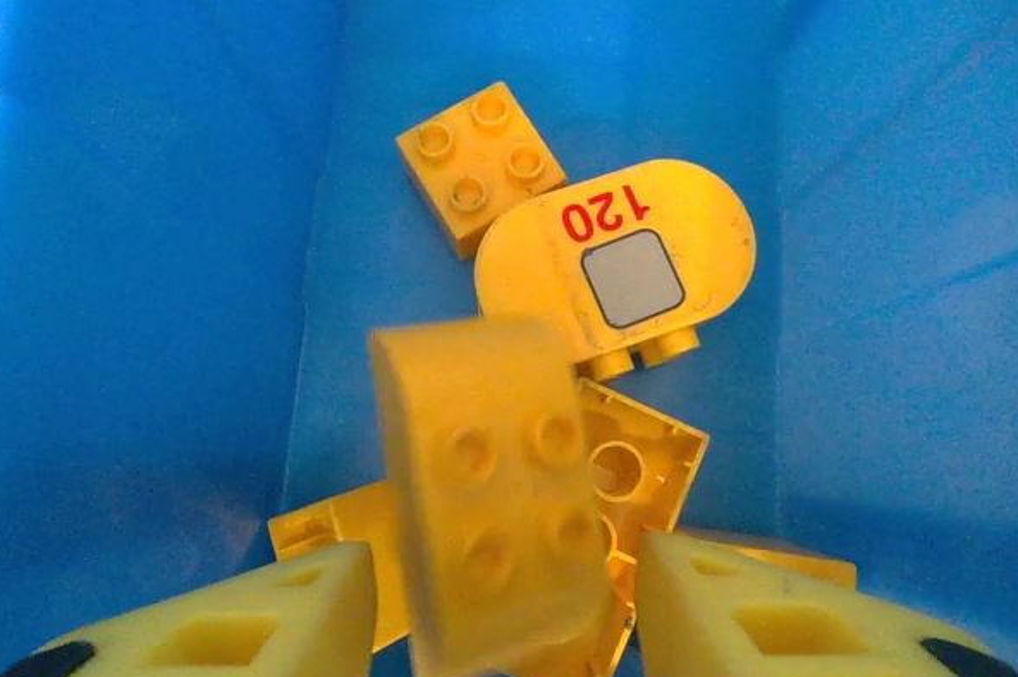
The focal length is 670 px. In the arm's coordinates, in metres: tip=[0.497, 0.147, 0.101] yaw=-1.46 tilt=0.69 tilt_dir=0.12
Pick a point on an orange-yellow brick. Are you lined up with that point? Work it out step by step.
Orange-yellow brick: at (480, 160)
Spot straight below the gripper: (507, 564)
Gap right in the image ≈ -0.005 m
Gap up in the image ≈ 0.090 m
Image right, in the arm's axes = (cos(yaw), sin(yaw)) = (cos(-1.46), sin(-1.46)) = (0.111, -0.994)
Image up, in the arm's axes = (-sin(yaw), cos(yaw)) = (0.994, 0.111)
Move = gap right × image right + gap up × image up = -0.005 × (0.111, -0.994) + 0.090 × (0.994, 0.111) = (0.089, 0.015) m
New position = tip + move = (0.497, 0.147) + (0.089, 0.015) = (0.586, 0.162) m
Distance to move = √(0.089² + 0.015²) = 0.090 m
Lined up (within 0.02 m)? 0.090 ≥ 0.02, so no
